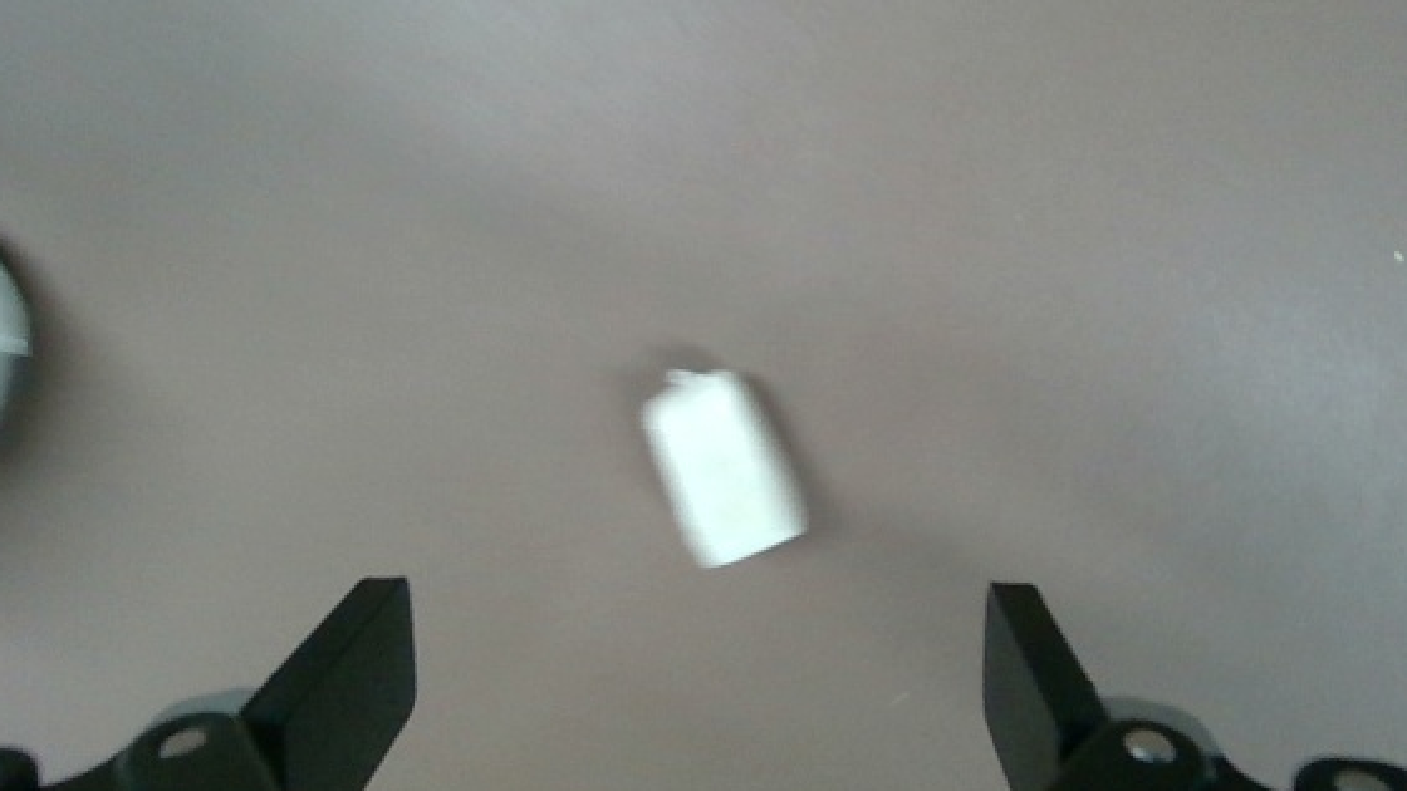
What distance is the thing at (727, 468) from the camera at?
=> 0.365 m.
how wide would u say the thing at (727, 468) is
=> 0.050 m.
In the real world, how long is the thing at (727, 468)?
=> 0.075 m.
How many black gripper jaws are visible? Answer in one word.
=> Two
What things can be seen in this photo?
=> A small white block-like object, part of a rounded pale object at the left edge, two black gripper jaws and a plain greyish-brown surface.
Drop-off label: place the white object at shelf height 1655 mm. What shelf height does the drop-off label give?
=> 1655 mm
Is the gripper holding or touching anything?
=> No, the gripper's jaws are open and empty.
